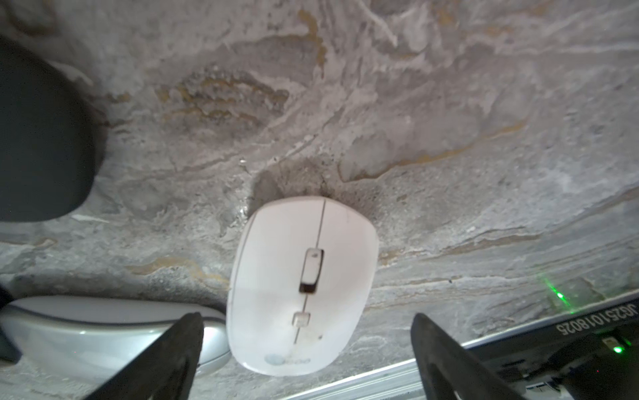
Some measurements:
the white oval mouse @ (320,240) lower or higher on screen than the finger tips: higher
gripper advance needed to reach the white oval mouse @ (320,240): 0.008 m
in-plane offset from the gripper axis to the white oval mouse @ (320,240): right 0.004 m and up 0.035 m
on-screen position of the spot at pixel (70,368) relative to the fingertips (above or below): below
